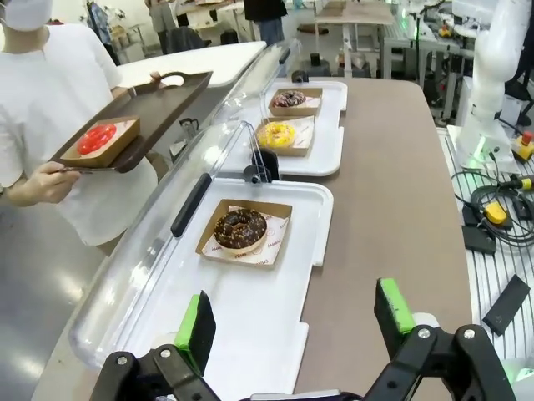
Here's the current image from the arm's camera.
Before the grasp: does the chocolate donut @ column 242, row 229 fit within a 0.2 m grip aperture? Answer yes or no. yes
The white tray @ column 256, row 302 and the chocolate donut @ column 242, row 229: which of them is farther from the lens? Depth comparison of the white tray @ column 256, row 302 and the chocolate donut @ column 242, row 229: the farther is the chocolate donut.
